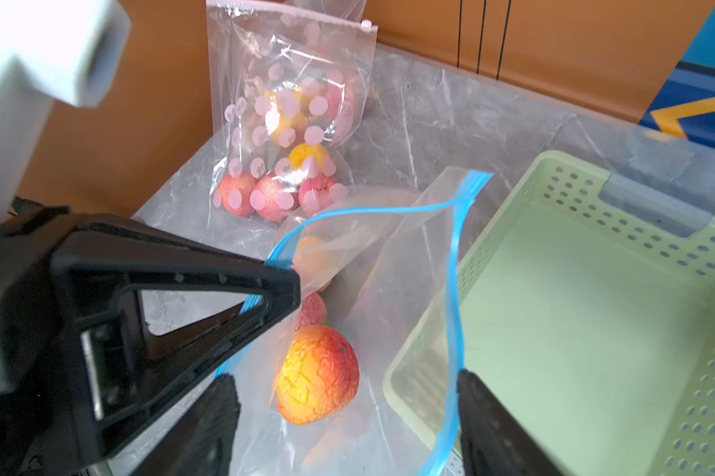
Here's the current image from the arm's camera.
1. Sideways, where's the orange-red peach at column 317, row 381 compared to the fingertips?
left by 2.1 centimetres
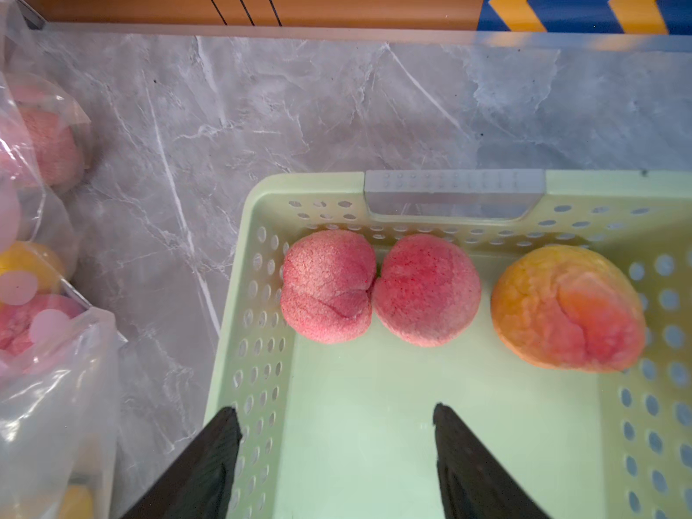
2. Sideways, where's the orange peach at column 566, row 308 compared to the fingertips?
right by 10.4 centimetres
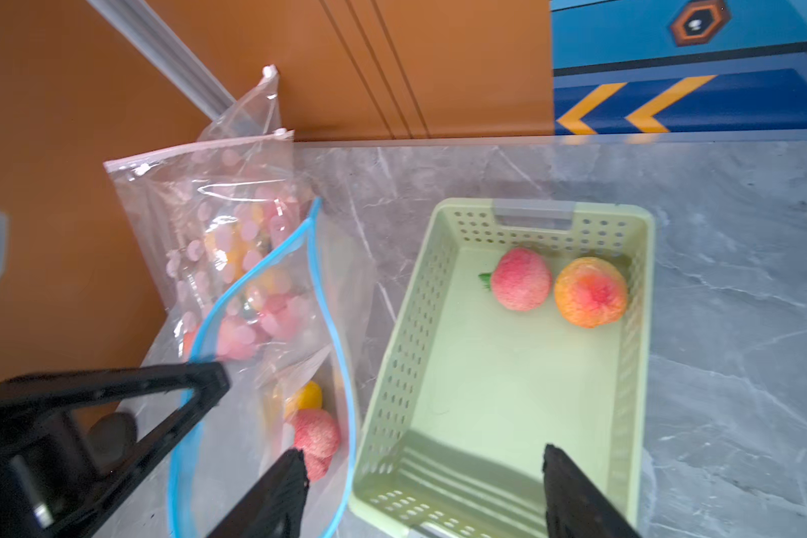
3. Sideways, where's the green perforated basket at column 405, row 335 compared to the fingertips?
left by 2.0 centimetres
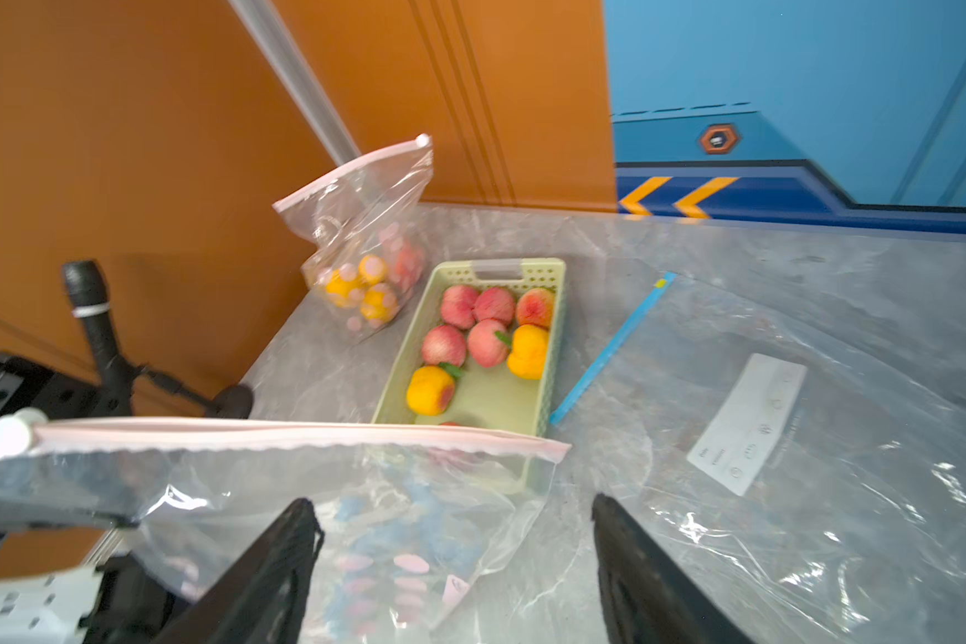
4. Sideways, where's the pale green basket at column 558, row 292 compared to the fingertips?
right by 13.7 centimetres
